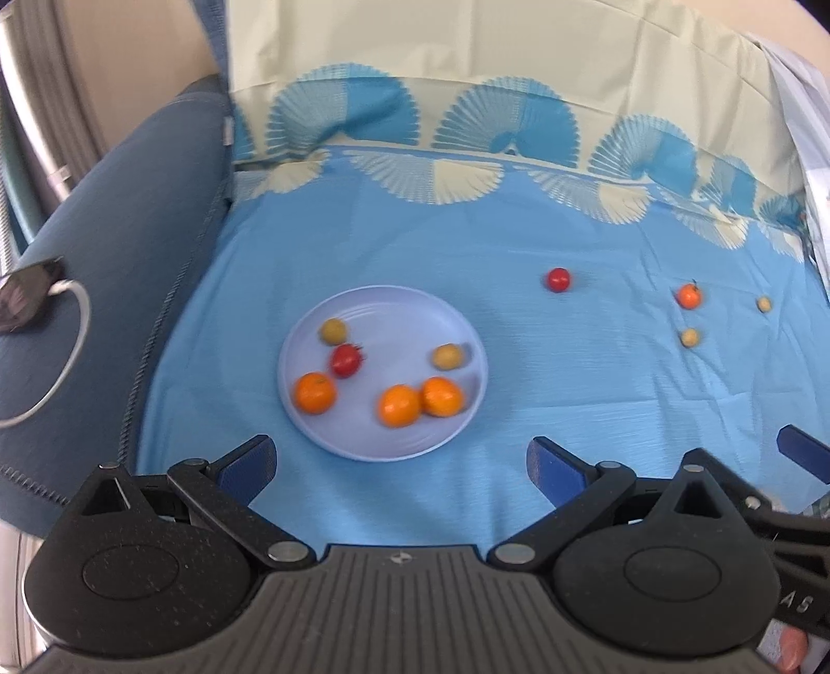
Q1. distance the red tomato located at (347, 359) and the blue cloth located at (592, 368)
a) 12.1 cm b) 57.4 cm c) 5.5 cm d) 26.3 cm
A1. d)

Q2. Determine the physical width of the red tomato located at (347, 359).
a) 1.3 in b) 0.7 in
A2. a)

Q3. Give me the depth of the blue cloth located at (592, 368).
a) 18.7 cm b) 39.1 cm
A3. b)

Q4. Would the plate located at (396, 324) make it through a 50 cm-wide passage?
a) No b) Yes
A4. b)

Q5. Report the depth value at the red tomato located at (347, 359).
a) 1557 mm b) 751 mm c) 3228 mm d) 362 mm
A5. d)

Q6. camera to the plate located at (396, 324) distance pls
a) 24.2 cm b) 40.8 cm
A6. b)

